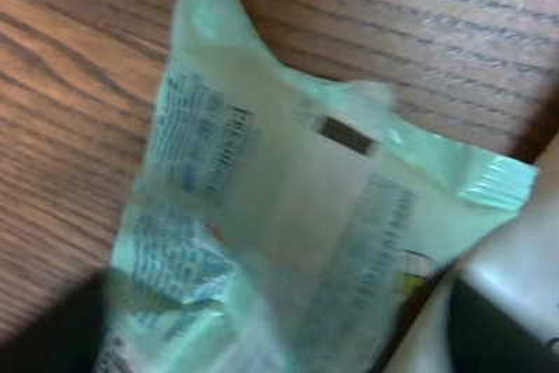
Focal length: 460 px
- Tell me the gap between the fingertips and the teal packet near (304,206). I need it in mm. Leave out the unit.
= 22
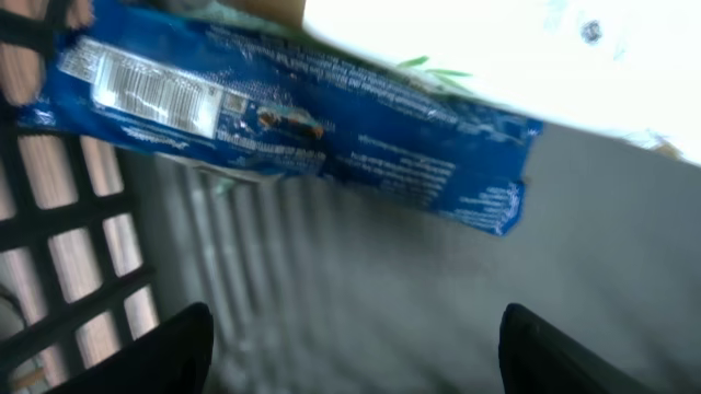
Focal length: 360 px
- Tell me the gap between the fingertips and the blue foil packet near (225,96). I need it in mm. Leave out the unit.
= 80
